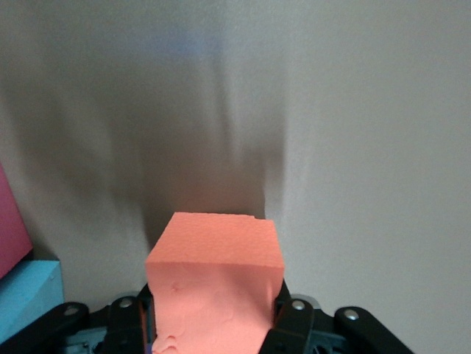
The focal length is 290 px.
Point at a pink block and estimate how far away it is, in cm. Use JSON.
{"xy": [15, 243], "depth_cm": 15.6}
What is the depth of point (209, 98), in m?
0.153
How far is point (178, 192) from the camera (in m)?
0.168
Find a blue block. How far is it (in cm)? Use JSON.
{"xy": [32, 289], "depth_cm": 15.1}
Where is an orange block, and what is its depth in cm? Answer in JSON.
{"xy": [215, 267], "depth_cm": 11.6}
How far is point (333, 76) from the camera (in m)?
0.158
